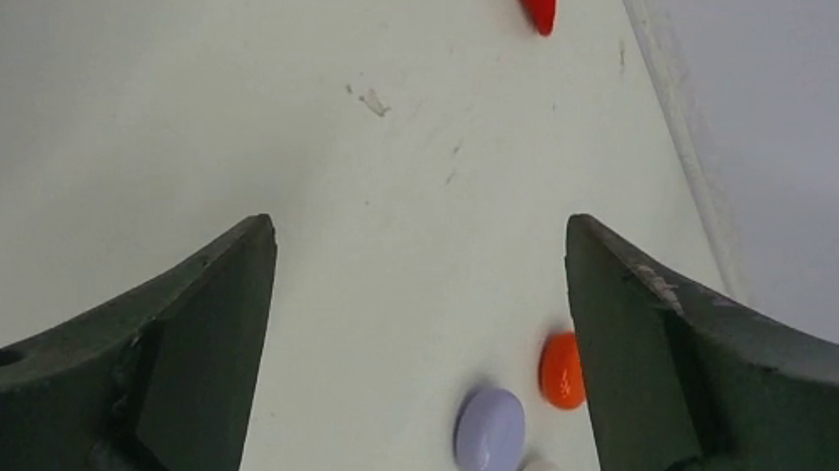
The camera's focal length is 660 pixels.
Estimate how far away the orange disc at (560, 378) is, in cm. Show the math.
True size ≈ 4.6 cm
Edge pixels: (555, 336), (565, 409)
Apparent size = √((565 − 555)² + (409 − 336)²) = 74 px
Distance = focal length × true size ÷ apparent size = 660 × 4.6 ÷ 74 = 41.0 cm
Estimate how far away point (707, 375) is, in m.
0.073
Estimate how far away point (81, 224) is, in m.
0.193
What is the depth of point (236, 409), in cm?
11.7
